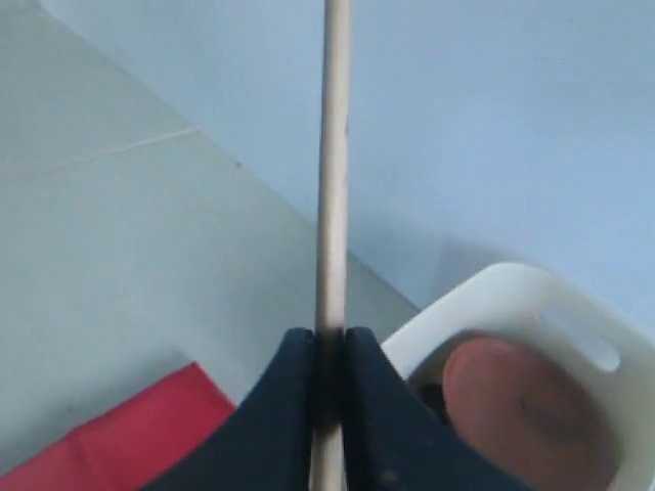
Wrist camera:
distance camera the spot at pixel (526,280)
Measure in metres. 0.479
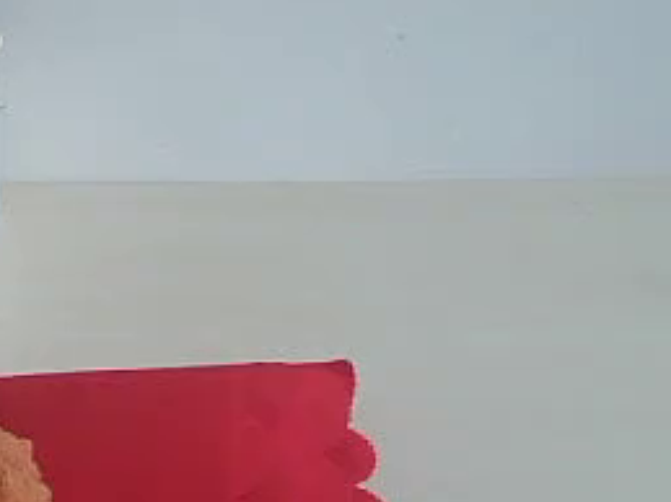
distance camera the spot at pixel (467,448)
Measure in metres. 0.481
